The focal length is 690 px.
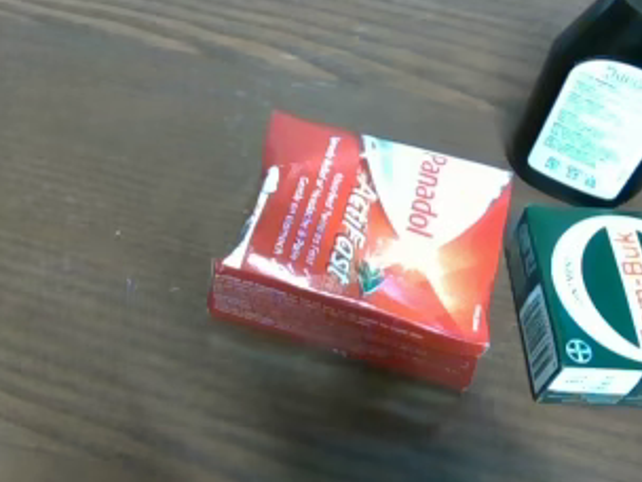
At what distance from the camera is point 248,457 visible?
0.20 meters

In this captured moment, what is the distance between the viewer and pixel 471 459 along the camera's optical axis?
20.6cm

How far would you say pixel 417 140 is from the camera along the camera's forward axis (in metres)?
0.28

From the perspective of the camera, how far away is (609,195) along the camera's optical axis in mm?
264

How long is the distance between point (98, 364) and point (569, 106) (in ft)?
0.59

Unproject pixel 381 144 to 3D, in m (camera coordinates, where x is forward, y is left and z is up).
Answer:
(0.236, -0.020, 0.033)

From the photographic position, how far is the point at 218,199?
0.838ft

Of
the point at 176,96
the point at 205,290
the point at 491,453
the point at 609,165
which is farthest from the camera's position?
the point at 176,96

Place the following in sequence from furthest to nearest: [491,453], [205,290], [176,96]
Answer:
[176,96] → [205,290] → [491,453]

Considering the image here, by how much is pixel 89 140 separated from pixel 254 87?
2.85 inches

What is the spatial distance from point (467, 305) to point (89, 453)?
11.9cm

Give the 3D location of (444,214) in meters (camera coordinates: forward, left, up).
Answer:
(0.221, -0.039, 0.008)

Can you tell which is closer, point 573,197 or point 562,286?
point 562,286

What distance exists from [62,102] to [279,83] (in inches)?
3.56

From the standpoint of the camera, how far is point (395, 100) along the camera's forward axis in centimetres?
29.8

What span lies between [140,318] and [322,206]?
70mm

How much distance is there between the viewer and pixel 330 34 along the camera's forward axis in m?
0.32

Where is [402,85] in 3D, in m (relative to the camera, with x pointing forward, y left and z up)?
(0.304, -0.035, 0.068)

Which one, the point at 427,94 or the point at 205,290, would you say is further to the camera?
the point at 427,94

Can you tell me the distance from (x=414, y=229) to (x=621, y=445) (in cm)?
9.3

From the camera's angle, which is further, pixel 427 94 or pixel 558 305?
pixel 427 94

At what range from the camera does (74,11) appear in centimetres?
31.2

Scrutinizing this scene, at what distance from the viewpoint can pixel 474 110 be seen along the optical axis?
29.9 cm
